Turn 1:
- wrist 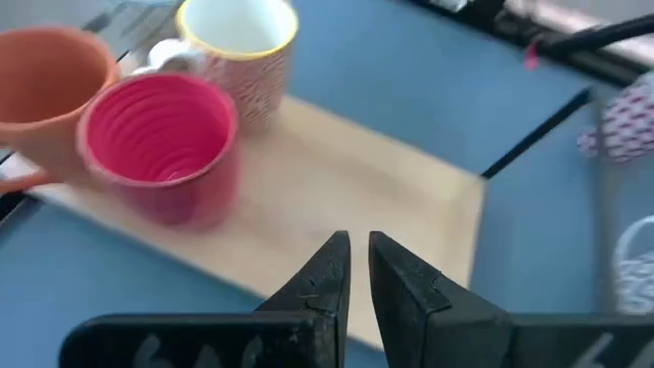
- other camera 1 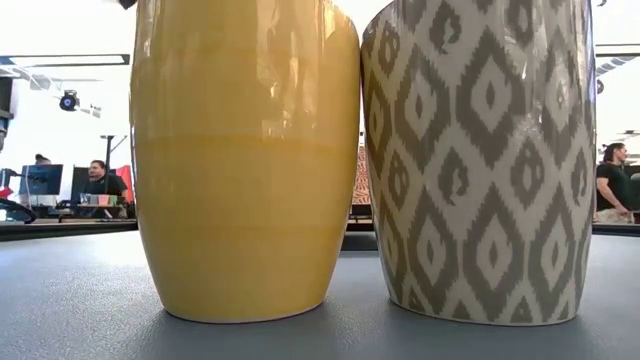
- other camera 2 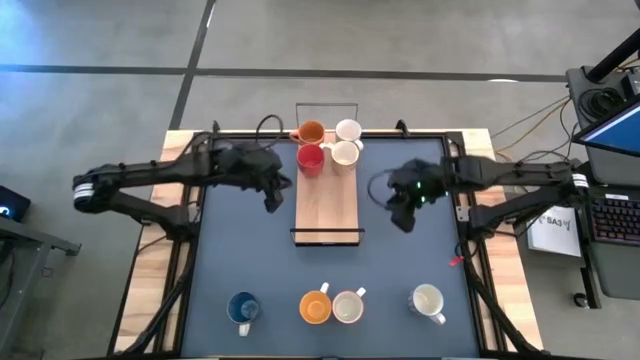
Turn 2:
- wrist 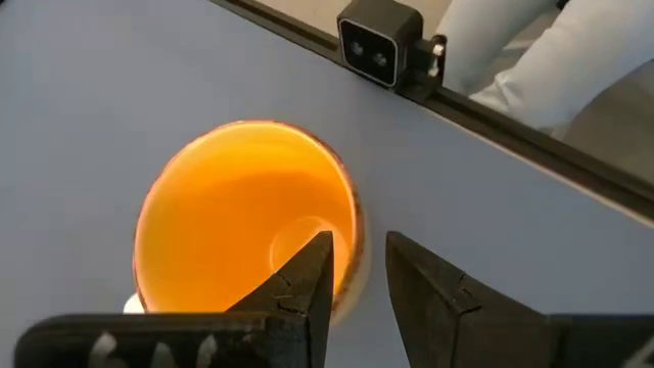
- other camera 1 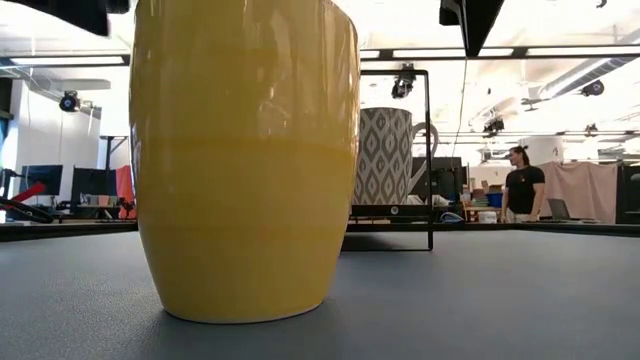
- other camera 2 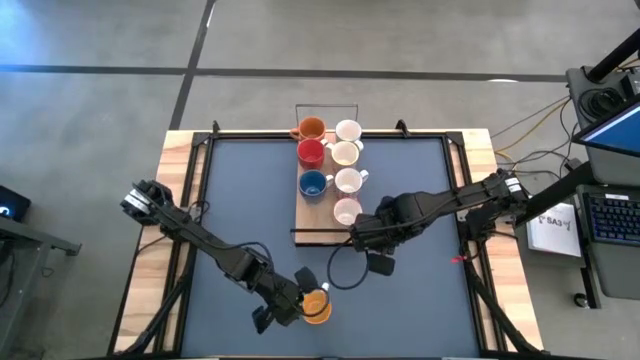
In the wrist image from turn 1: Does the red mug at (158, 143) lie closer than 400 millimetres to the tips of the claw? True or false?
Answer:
True
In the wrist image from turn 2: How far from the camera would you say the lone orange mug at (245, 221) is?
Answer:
It's roughly 178 millimetres from the lens.
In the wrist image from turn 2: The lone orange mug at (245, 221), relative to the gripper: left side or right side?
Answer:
Left!
